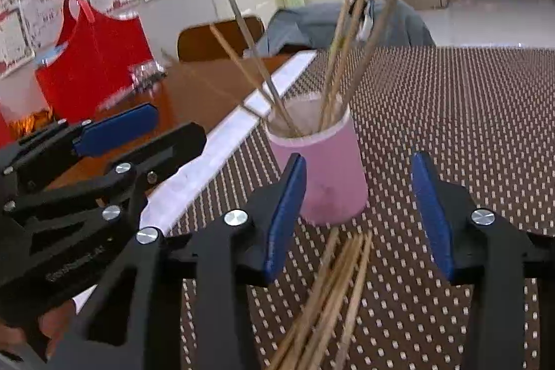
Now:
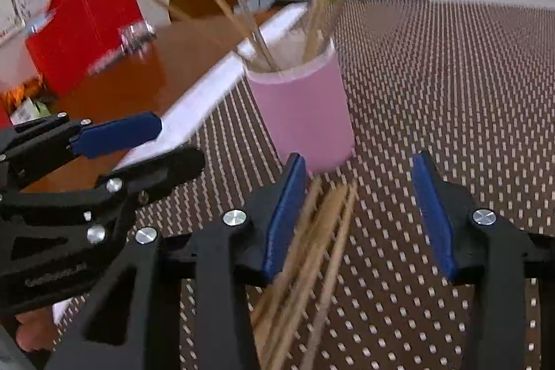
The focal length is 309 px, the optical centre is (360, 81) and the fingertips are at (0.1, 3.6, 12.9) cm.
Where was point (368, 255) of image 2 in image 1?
[384, 299]
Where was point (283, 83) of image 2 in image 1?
[303, 146]
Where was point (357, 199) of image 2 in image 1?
[373, 248]
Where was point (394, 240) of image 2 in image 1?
[407, 285]
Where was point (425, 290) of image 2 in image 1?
[436, 328]
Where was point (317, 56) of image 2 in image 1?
[335, 122]
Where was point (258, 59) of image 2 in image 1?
[277, 120]
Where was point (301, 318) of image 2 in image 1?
[323, 355]
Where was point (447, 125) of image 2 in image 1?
[455, 175]
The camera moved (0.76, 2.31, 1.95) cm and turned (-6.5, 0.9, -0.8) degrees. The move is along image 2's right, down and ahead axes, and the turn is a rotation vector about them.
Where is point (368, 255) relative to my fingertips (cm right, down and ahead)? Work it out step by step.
Same point in image 1: (384, 299)
Lens distortion: too large to triangulate
Depth ≈ 20.4 cm
Right of the camera ≈ 0.6 cm
Down from the camera ≈ 13.1 cm
Offset = (right, down, depth) − fingertips = (0.6, 13.1, 20.4) − (0.1, 3.6, 12.9) = (0.5, 9.5, 7.5) cm
Between the fingers? no
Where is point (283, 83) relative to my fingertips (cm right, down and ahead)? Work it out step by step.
Same point in image 1: (303, 146)
Lens distortion: too large to triangulate
Depth ≈ 22.4 cm
Right of the camera = (x − centre x) × depth ÷ focal length = (283 − 360) × 22.4 ÷ 309 = -5.6 cm
Down from the camera = (y − centre y) × depth ÷ focal length = (83 − 81) × 22.4 ÷ 309 = 0.1 cm
Offset = (right, down, depth) − fingertips = (-5.6, 0.1, 22.4) − (0.1, 3.6, 12.9) = (-5.7, -3.5, 9.5) cm
Between the fingers? no
